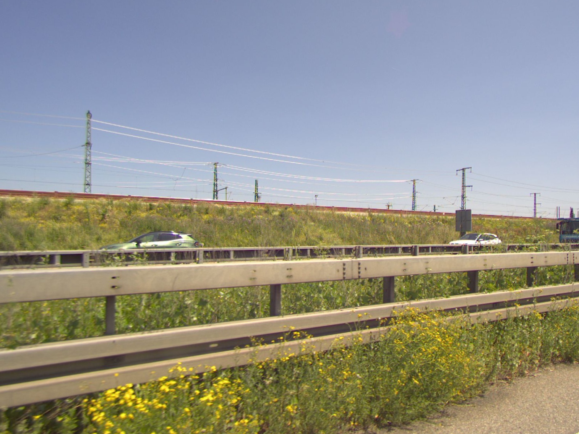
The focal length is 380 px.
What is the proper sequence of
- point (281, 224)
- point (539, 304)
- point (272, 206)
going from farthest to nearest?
1. point (272, 206)
2. point (281, 224)
3. point (539, 304)

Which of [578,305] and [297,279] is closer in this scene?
[297,279]

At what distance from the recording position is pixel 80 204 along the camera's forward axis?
27.6 metres

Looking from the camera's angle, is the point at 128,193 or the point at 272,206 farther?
the point at 272,206

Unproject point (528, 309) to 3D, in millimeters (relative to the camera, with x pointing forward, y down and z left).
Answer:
(4205, 1032, -2782)

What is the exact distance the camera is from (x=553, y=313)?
4.70 meters

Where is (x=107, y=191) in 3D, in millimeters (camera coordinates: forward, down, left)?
(31134, -1972, 14544)

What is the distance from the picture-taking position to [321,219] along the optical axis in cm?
3411

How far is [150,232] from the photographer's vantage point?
2486cm

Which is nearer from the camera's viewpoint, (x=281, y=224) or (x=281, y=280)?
(x=281, y=280)

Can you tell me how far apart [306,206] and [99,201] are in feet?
58.2

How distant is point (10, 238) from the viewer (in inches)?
465

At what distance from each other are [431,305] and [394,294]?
37.1 inches

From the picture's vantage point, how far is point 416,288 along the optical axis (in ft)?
14.0

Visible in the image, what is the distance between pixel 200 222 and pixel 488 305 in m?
24.8

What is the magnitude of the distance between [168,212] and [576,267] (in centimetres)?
2798

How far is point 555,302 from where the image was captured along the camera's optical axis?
4.46 m

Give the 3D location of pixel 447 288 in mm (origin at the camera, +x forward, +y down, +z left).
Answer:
(4429, 832, -1912)

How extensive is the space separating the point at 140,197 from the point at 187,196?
3806mm

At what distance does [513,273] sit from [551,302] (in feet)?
2.68

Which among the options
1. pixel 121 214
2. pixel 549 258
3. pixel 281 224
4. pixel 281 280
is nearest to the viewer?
pixel 281 280

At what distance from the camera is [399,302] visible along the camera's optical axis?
3.81 m

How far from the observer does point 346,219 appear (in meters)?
34.6
